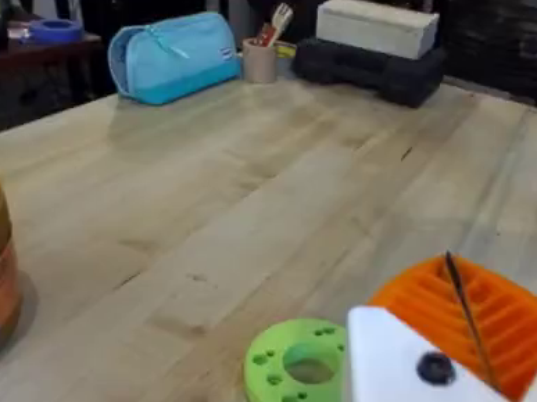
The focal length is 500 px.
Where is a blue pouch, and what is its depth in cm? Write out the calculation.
Pixel: (169, 56)
Edge pixels: (166, 21), (180, 96)
Apparent size = sqrt((180 - 166)^2 + (96 - 21)^2) = 76 px
Real size: about 11.1 cm
Distance = focal length * real size / apparent size = 500 * 11.1 / 76 = 73.0 cm
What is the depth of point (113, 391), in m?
0.331
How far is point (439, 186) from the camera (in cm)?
61.0
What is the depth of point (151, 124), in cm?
67.9
